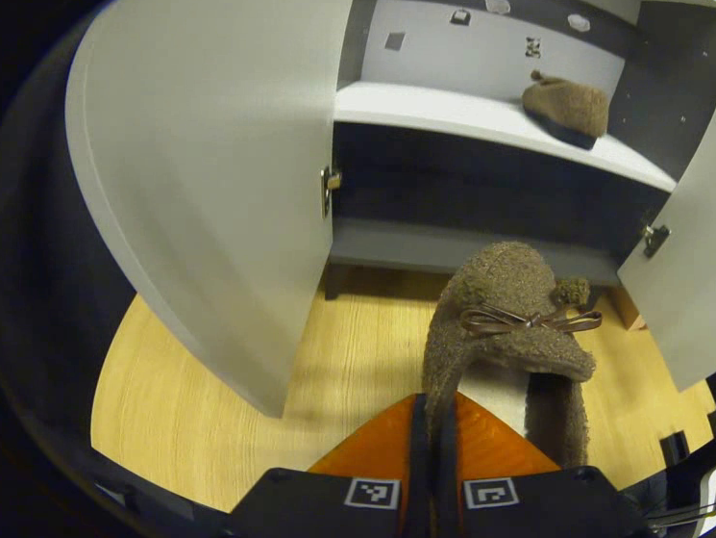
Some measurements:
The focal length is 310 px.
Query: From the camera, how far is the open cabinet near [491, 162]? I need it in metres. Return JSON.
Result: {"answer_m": 0.491}
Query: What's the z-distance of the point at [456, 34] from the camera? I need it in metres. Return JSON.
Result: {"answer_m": 0.345}
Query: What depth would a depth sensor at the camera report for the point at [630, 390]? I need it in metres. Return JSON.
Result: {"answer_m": 0.350}
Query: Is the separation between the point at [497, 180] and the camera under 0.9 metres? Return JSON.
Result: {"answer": true}
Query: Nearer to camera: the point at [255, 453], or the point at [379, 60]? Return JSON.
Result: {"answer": "point at [255, 453]"}
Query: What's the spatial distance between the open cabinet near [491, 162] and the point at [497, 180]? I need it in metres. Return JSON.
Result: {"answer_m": 0.047}
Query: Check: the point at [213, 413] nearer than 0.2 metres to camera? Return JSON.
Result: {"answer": false}
